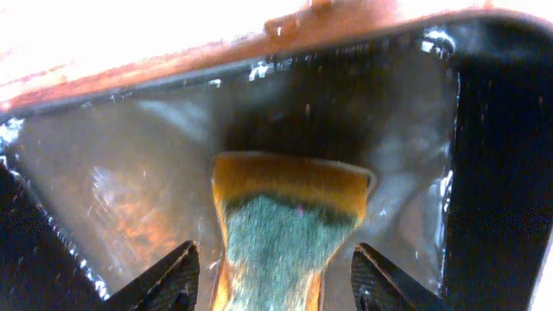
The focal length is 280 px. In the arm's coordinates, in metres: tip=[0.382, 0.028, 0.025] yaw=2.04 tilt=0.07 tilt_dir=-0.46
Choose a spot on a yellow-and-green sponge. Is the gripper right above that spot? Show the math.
Yellow-and-green sponge: pixel (289, 225)
Spot straight below the gripper: (273, 257)
Gap right in the picture ≈ 0.005 m
Gap up in the picture ≈ 0.013 m
Picture right, in the arm's axes = (cos(yaw), sin(yaw)) = (cos(2.04), sin(2.04)) = (-0.452, 0.892)
Picture up, in the arm's axes = (-sin(yaw), cos(yaw)) = (-0.892, -0.452)
Move = gap right · picture right + gap up · picture up = 0.005 · (-0.452, 0.892) + 0.013 · (-0.892, -0.452) = (-0.014, -0.001) m
New position = tip + move = (0.382, 0.028) + (-0.014, -0.001) = (0.368, 0.027) m
Length of the move = √((-0.014)² + (-0.001)²) = 0.014 m
Lined up (within 0.02 m)? 0.014 < 0.02, so yes
